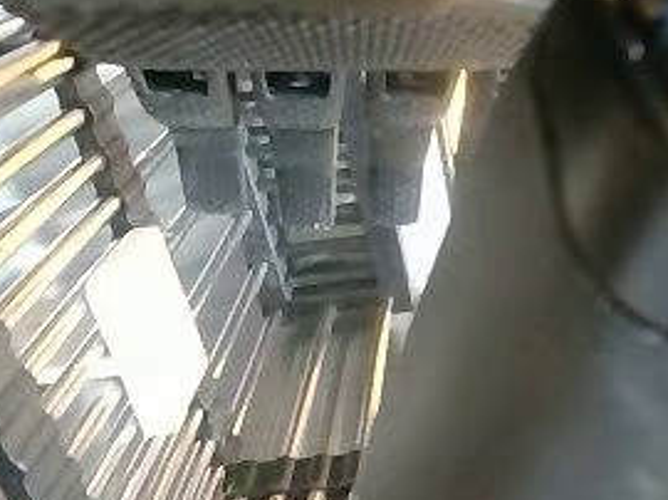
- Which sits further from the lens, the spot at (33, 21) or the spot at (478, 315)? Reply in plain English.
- When the spot at (478, 315) and the spot at (33, 21) are compared by camera distance, the farther is the spot at (33, 21).
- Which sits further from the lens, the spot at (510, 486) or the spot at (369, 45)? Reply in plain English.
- When the spot at (369, 45) and the spot at (510, 486) are compared by camera distance, the farther is the spot at (369, 45).
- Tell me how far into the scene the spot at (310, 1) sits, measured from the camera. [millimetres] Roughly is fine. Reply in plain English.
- The camera is separated from the spot at (310, 1) by 66mm.
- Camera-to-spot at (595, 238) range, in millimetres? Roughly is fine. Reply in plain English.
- The camera is separated from the spot at (595, 238) by 47mm.
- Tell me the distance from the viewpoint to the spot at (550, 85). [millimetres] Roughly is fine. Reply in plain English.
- By my estimate, the spot at (550, 85) is 53mm from the camera.
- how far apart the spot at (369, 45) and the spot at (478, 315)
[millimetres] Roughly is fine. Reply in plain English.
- Measured in 3D, the distance from the spot at (369, 45) to the spot at (478, 315) is 40mm.
